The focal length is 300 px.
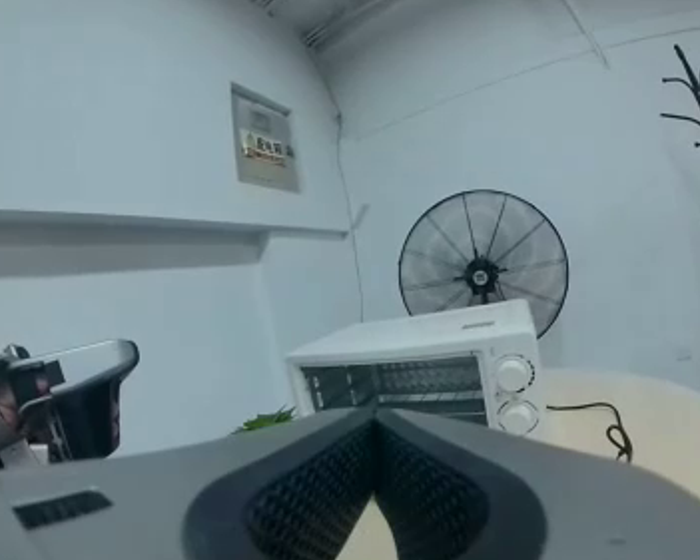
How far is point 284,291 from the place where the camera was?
149.5 centimetres

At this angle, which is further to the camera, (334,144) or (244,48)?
(334,144)

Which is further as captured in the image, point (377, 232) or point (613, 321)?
point (377, 232)

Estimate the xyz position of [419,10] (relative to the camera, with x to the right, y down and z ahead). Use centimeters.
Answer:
(44.6, -181.2, 155.7)

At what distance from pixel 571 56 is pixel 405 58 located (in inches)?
40.77

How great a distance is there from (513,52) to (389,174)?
1.072 m

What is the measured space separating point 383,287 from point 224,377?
1.091 m

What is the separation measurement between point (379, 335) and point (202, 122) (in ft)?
3.951

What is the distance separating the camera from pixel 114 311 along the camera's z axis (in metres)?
0.927

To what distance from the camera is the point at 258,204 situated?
1360mm

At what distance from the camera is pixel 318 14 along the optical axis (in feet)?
5.592

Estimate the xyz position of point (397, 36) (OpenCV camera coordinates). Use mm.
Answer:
(306, -1658, 1676)

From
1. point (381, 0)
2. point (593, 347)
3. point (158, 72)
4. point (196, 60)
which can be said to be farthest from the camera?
point (381, 0)

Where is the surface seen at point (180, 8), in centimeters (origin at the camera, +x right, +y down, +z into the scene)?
(-86.0, -129.8, 104.6)

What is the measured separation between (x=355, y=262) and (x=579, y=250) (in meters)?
1.365

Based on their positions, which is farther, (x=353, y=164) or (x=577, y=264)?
(x=353, y=164)

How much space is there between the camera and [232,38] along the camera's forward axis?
1320 millimetres

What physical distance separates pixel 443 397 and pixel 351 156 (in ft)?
5.785

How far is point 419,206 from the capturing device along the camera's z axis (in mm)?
1761

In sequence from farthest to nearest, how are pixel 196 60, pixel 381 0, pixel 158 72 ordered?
pixel 381 0
pixel 196 60
pixel 158 72

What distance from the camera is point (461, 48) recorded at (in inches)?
58.49

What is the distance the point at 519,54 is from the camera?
131.3 centimetres

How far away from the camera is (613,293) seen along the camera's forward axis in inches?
48.71
